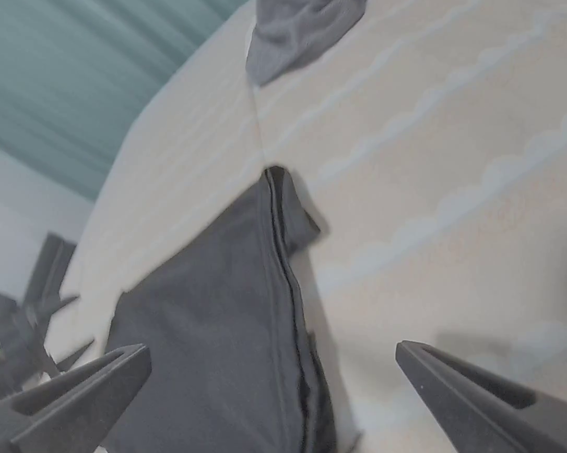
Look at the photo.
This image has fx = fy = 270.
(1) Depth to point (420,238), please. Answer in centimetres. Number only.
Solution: 14
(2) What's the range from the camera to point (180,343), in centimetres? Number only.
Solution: 21
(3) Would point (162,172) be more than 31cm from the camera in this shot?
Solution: Yep
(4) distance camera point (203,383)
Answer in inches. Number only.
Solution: 7
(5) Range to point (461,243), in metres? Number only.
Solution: 0.12
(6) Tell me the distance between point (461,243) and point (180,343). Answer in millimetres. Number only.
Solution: 212
